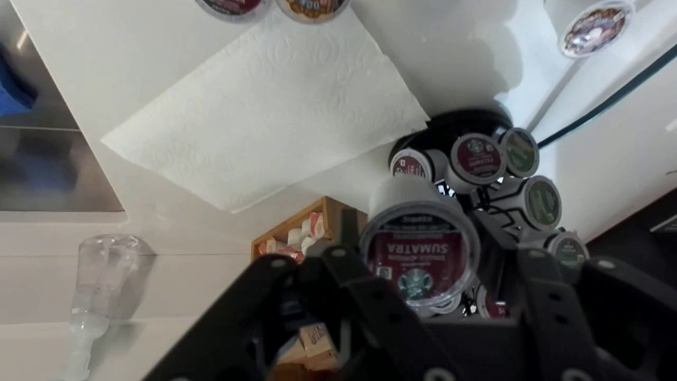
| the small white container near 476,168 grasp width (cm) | 5 |
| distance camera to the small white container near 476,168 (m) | 0.34 |
